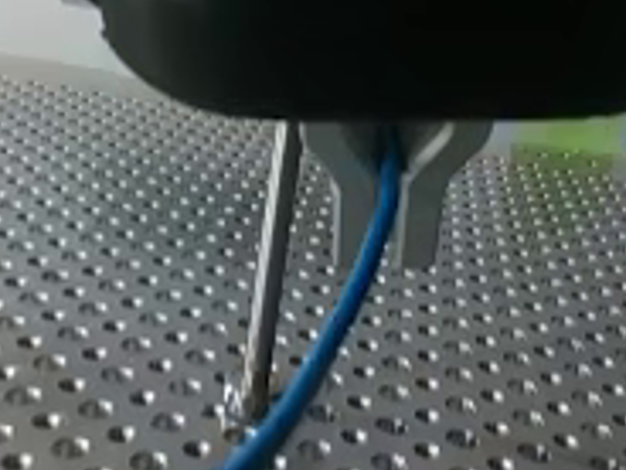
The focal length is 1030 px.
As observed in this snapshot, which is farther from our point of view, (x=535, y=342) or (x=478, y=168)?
(x=478, y=168)

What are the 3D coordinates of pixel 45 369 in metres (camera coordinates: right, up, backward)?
(-0.077, -0.039, -0.297)

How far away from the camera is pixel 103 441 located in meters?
0.27

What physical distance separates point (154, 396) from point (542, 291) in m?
0.18

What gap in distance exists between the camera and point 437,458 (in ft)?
0.93

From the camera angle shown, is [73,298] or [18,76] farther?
[18,76]

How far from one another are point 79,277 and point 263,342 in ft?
0.34

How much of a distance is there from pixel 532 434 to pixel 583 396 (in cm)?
3.8

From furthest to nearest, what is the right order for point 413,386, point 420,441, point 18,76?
point 18,76
point 413,386
point 420,441

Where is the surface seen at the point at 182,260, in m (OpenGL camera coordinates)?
(-0.049, -0.010, -0.386)

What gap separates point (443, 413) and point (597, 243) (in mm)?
206

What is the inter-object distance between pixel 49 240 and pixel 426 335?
14.6cm

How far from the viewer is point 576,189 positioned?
0.57 metres

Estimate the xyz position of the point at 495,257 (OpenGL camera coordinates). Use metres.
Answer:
(0.078, -0.009, -0.444)

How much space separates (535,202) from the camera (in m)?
0.53

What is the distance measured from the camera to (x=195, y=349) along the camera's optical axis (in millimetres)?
320

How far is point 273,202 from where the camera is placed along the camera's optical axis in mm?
271

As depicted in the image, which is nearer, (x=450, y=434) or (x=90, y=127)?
(x=450, y=434)

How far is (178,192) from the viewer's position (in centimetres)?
46.1

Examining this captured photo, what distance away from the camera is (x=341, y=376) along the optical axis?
0.32 meters

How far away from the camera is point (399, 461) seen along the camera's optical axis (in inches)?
10.93

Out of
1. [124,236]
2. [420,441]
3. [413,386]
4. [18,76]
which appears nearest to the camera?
[420,441]

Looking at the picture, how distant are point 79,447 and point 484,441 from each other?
111 millimetres
